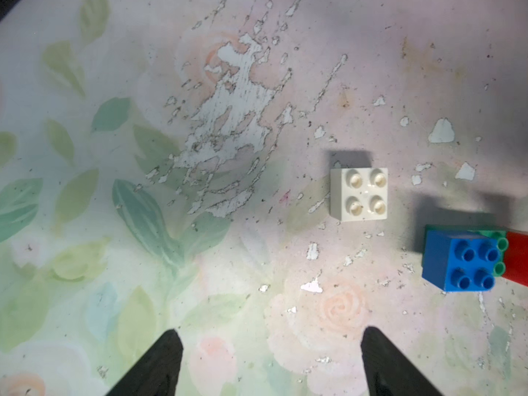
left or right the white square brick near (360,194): right
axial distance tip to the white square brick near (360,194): 0.08 metres
